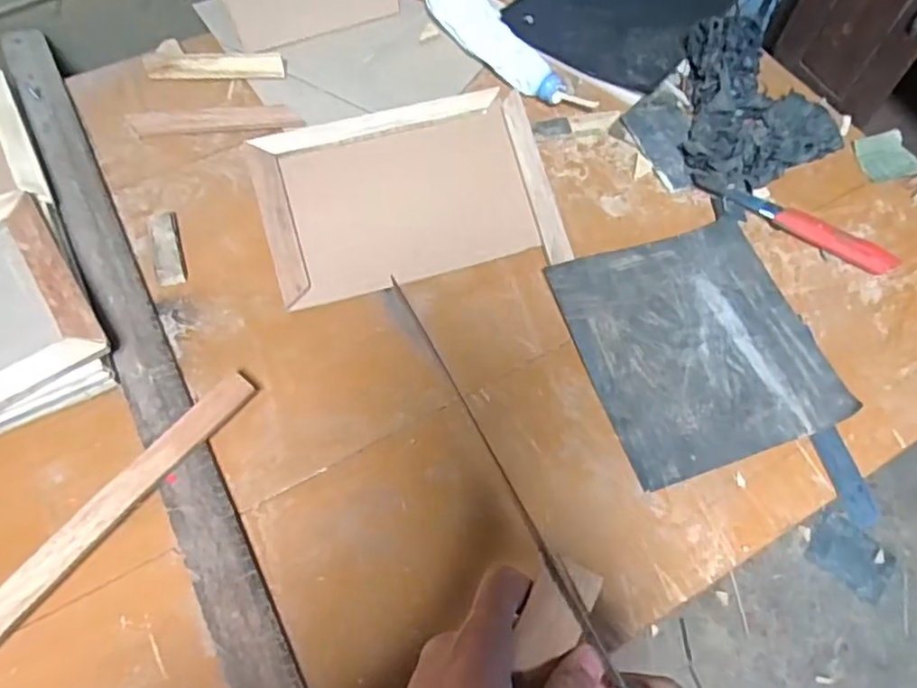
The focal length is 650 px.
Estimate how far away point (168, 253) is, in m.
0.671
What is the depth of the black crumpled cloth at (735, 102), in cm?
75.7
